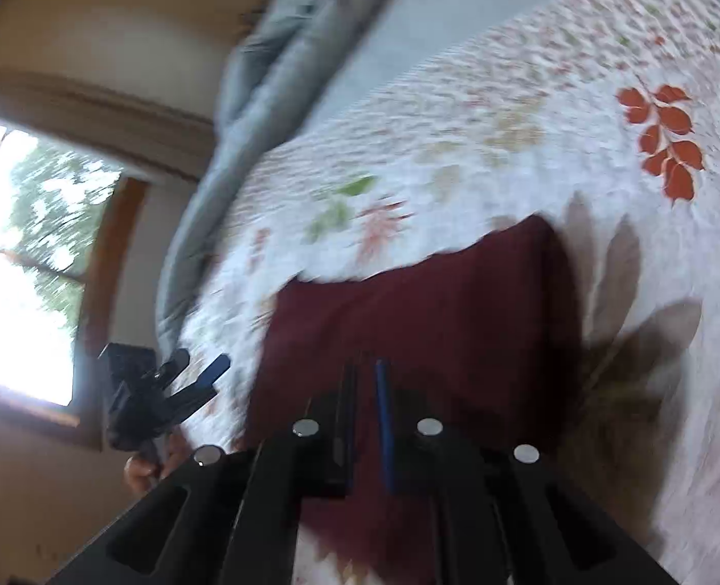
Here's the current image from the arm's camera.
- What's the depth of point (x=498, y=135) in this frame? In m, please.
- roughly 0.179 meters
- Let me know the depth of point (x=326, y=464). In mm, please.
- roughly 67 millimeters
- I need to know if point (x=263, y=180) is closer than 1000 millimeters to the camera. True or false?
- true
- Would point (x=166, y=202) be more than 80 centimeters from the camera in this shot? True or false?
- true
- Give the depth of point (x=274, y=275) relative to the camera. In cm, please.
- roughly 43.0 centimeters
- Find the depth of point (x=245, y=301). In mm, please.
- roughly 485 millimeters
